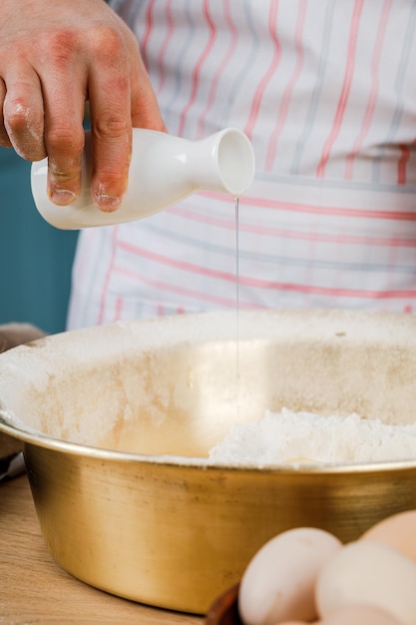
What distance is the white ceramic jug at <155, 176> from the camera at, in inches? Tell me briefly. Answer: The distance between the lens and the white ceramic jug at <155, 176> is 28.1 inches.
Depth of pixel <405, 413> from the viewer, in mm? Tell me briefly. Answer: In this image, the depth of pixel <405, 413> is roughly 798 millimeters.
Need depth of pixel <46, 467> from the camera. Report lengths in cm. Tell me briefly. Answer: The distance from the camera to pixel <46, 467> is 63.4 centimeters.
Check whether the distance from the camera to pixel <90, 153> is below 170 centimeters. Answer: yes
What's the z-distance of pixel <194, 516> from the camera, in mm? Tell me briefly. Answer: Pixel <194, 516> appears at a camera distance of 587 millimeters.
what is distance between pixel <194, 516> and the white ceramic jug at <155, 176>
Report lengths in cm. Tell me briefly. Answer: The 3D distance between pixel <194, 516> and the white ceramic jug at <155, 176> comes to 20.9 centimeters.
